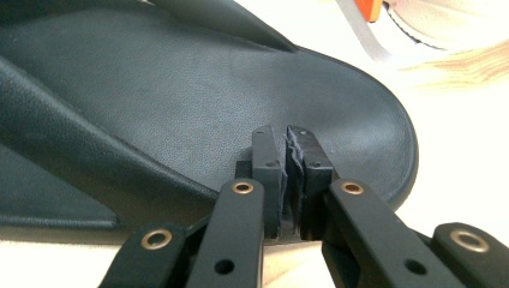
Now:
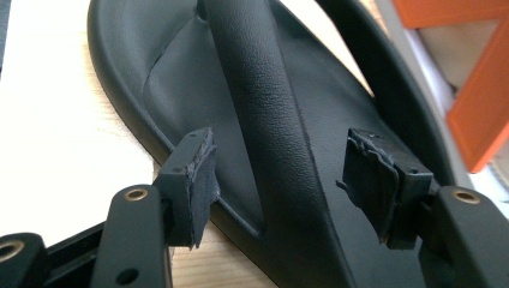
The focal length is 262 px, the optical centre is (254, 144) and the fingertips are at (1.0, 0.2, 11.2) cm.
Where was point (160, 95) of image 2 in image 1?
out of view
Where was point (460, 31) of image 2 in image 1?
out of view
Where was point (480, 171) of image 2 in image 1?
[377, 18]
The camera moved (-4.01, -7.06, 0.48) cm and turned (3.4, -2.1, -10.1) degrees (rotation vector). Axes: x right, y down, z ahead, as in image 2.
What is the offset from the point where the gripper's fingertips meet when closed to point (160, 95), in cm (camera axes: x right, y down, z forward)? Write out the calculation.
In image 1: out of view, so can't triangulate
Estimated depth ≈ 12.6 cm
Right of the camera = (x - centre x) * depth / focal length = (160 - 254) * 12.6 / 262 = -4.5 cm
Down from the camera = (y - centre y) * depth / focal length = (95 - 144) * 12.6 / 262 = -2.4 cm
Offset = (right, down, depth) - fingertips = (-4.5, -2.4, 12.6) - (1.0, 0.2, 11.2) = (-5.5, -2.6, 1.4) cm
If I closed now, would that point be between the fingertips? no
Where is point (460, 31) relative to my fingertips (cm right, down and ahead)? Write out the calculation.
In image 1: out of view, so can't triangulate
Estimated depth ≈ 15.7 cm
Right of the camera ≈ 12.5 cm
Down from the camera ≈ -6.8 cm
Offset = (right, down, depth) - fingertips = (12.5, -6.8, 15.7) - (1.0, 0.2, 11.2) = (11.5, -7.0, 4.5) cm
If I closed now, would that point be between the fingertips? no
